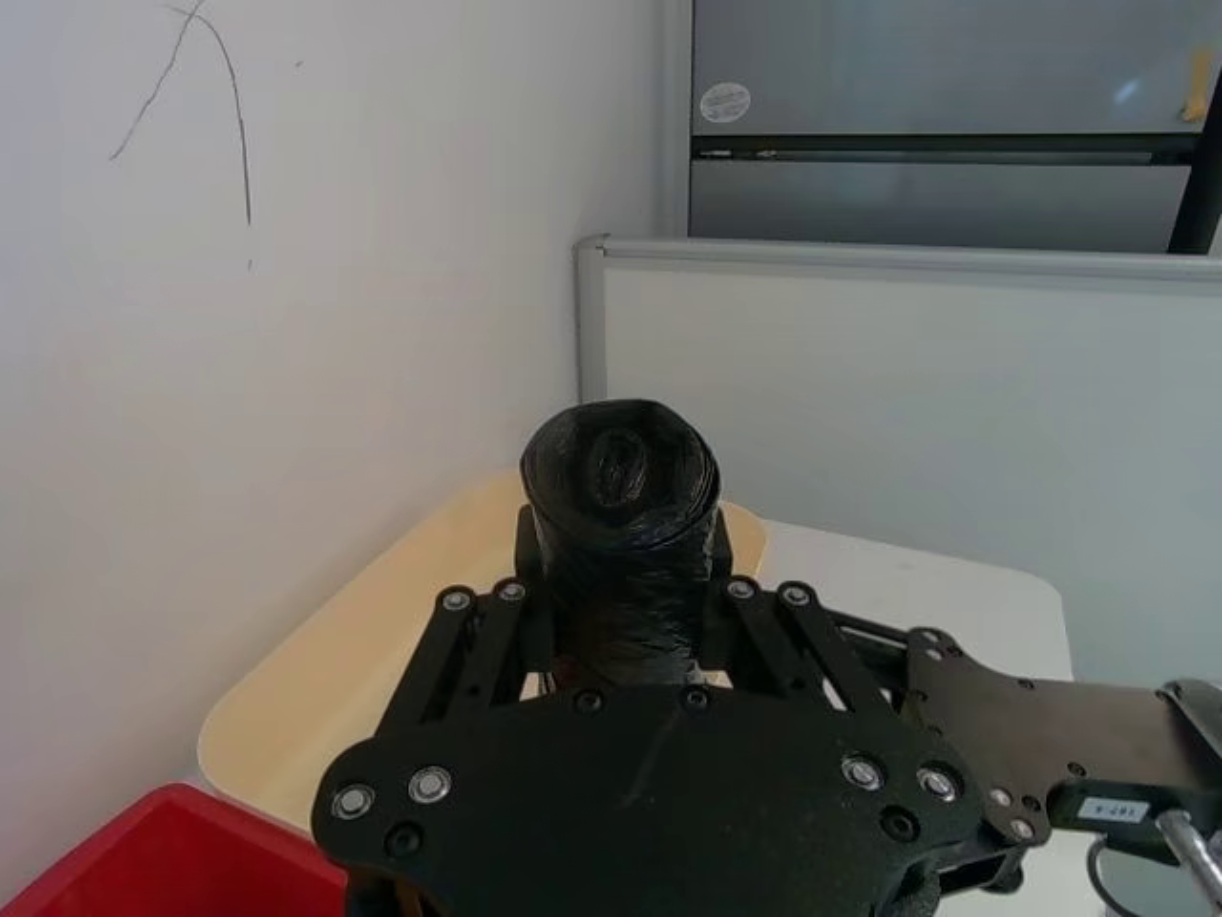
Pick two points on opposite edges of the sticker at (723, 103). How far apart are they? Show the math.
Physical size ~ 5.9 cm
Edge pixels: (701, 103), (749, 103)
Size in pixels = 749 - 701 = 48 px
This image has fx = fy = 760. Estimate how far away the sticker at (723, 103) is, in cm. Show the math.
Distance from the camera = focal length * physical size / size in pixels = 760 * 5.9 / 48 = 93.4 cm
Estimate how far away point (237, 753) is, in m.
0.400
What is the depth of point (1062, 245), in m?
0.858
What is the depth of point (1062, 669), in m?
0.527
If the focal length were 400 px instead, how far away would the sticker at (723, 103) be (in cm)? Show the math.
Distance from the camera = focal length * physical size / size in pixels = 400 * 5.9 / 48 = 49.2 cm
